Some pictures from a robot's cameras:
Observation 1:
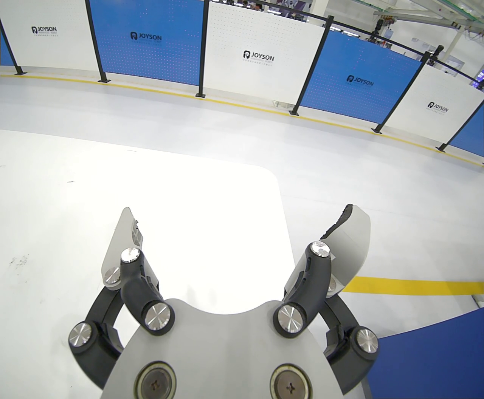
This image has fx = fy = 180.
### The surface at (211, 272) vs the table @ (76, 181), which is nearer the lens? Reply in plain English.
The surface at (211, 272) is closer.

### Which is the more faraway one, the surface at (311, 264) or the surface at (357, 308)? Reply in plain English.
The more distant is the surface at (357, 308).

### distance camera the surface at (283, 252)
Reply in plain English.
Looks like 302 millimeters.

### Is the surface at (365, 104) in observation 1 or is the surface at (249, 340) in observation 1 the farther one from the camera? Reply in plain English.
My answer is the surface at (365, 104) in observation 1.

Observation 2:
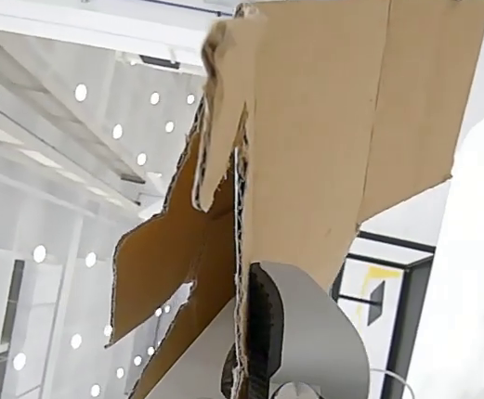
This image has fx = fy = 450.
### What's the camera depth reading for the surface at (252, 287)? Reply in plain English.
Somewhere near 112 millimeters.

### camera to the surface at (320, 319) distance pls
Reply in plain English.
Somewhere near 97 millimeters.

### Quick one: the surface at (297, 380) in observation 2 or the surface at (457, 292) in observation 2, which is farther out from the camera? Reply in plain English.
It would be the surface at (457, 292) in observation 2.

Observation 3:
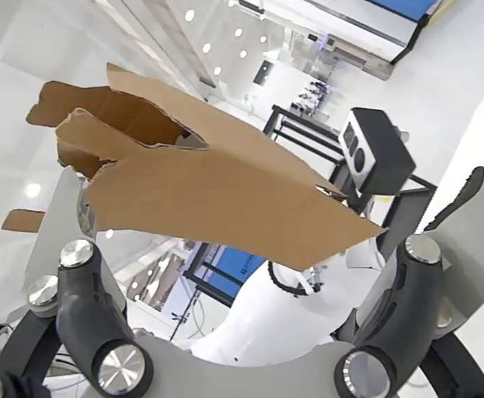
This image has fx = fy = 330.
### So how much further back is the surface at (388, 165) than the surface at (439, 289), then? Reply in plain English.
138 millimeters.

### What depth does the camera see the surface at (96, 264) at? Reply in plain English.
Looks like 92 millimeters.

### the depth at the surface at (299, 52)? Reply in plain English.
Depth: 5091 millimeters.

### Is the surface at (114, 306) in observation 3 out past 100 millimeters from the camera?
No

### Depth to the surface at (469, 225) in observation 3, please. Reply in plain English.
Depth: 89 millimeters.

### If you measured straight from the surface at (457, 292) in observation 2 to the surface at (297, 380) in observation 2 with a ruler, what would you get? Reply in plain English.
It comes to 548 millimeters.

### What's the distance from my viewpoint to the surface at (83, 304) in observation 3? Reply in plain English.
I'd say 80 millimeters.

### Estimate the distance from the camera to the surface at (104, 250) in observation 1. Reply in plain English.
The depth is 269 millimeters.

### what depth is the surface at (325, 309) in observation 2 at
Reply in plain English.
It's 101 millimeters away.

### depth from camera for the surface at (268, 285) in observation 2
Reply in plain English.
Somewhere near 108 millimeters.

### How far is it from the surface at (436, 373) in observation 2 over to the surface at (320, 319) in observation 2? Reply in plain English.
Approximately 553 millimeters.

